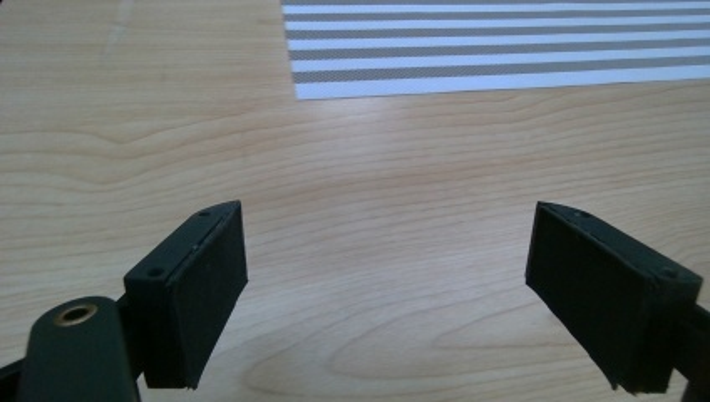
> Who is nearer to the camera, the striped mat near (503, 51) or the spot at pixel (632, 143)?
The spot at pixel (632, 143).
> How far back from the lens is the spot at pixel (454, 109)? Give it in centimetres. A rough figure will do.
21cm.
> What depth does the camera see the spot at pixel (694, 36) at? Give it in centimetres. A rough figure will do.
29cm.
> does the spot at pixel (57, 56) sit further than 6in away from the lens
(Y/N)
Y.
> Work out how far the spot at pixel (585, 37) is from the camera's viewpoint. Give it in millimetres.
276mm.
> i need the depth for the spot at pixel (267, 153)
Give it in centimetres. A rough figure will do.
18cm.
